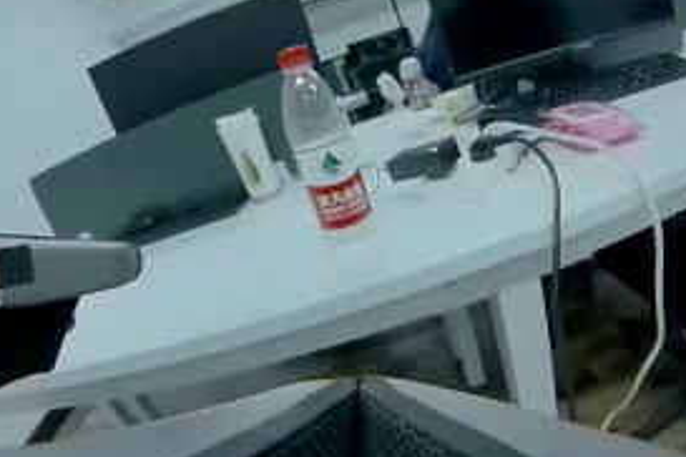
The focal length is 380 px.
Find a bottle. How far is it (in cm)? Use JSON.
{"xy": [312, 119], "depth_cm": 37.3}
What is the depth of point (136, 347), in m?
0.352
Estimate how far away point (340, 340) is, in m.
0.377
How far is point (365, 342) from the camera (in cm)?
141.1
